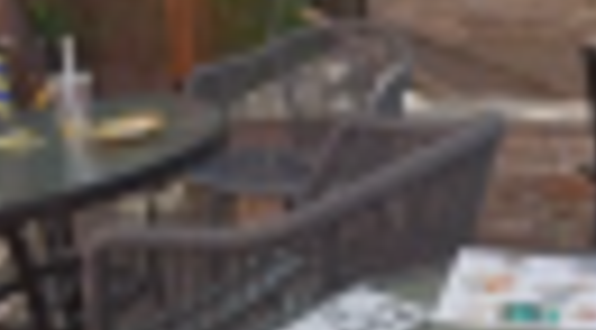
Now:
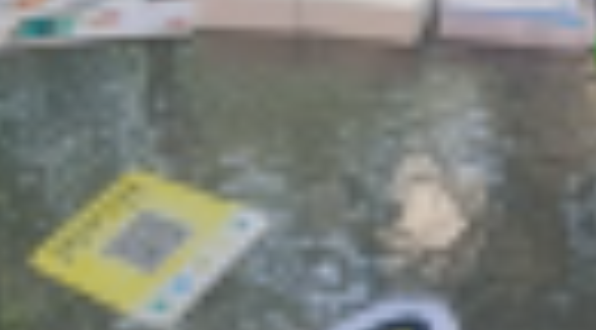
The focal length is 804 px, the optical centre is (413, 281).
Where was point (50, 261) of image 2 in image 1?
out of view
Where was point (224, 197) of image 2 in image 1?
out of view
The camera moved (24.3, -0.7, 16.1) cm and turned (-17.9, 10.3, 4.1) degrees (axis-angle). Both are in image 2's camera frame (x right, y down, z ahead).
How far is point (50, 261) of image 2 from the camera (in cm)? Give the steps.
Match in image 1: out of view, so can't triangulate
Depth ≈ 34.7 cm
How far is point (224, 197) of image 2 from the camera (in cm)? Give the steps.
Match in image 1: out of view, so can't triangulate
Depth ≈ 38.0 cm
